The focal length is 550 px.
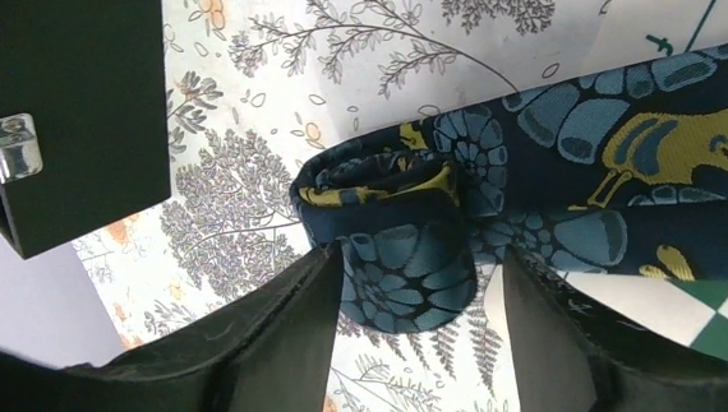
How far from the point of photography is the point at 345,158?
0.607 ft

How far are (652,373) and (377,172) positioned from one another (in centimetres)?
11.1

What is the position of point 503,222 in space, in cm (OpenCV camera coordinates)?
(4.1, 0.5, 15.8)

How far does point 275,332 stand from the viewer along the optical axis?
0.09 metres

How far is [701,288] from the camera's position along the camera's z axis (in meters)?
0.13

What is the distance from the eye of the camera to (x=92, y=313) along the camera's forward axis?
0.59 meters

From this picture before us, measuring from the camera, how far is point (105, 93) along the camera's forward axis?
0.26 meters

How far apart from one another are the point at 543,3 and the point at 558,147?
3.7 cm

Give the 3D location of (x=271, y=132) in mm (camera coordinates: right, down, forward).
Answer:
(-38, -31, 233)

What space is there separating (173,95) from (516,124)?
193mm

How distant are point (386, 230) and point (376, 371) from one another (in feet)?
0.43

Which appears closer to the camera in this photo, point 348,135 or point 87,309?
point 348,135

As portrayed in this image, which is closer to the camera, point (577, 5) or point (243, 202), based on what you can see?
point (577, 5)

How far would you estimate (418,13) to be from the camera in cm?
15.9

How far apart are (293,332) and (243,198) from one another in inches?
7.08

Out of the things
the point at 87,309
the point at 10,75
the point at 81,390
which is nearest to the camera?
the point at 81,390

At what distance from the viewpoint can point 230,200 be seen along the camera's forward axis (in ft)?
0.92

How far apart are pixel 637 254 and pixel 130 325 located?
0.44 m

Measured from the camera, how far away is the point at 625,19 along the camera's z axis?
0.12 metres

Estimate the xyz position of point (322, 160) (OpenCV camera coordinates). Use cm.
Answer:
(-1.3, -1.5, 18.4)

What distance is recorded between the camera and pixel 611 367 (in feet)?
0.21

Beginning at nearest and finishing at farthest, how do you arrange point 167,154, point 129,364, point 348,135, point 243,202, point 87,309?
point 129,364
point 348,135
point 243,202
point 167,154
point 87,309

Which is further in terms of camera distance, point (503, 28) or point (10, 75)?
point (10, 75)
